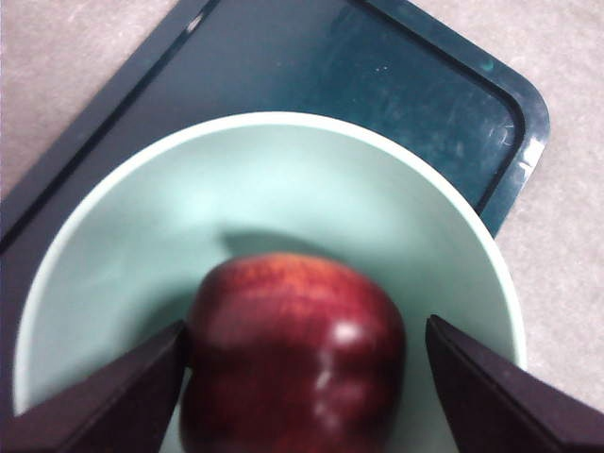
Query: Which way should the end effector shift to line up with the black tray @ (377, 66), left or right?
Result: right
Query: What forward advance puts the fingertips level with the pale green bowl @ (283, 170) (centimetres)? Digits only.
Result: 2.4
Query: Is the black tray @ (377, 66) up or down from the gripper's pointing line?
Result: up
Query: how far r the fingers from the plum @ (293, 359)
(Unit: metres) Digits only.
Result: 0.024
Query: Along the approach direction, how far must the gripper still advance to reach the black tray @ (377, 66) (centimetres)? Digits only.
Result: 9.1
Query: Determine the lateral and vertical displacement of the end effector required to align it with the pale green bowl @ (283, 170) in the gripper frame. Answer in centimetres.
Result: 0.9 to the left, then 4.1 up
